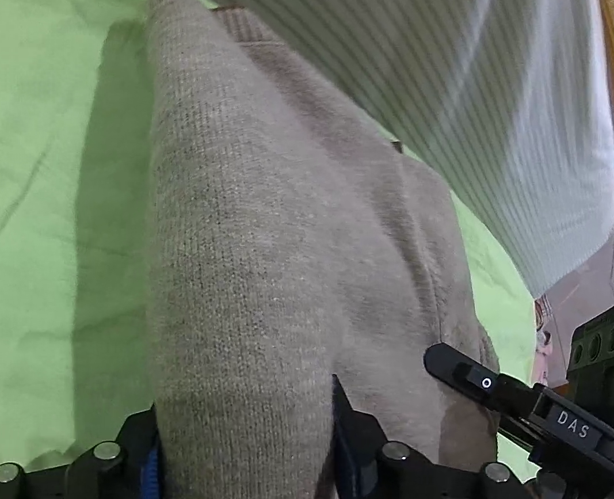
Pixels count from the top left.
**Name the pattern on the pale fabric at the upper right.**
Narrow parallel stripes or ribs

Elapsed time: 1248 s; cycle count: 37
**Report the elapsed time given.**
The elapsed time is 1248 s.

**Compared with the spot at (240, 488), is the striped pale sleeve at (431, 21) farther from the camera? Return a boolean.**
True

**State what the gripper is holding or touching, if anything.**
The gripper appears to be touching the greyish-beige knit fabric.

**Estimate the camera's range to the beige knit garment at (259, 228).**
99 mm

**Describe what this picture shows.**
A greyish-beige knit fabric item lies in front of a robot gripper over a green cloth, with a pale ribbed or striped fabric at the upper right.

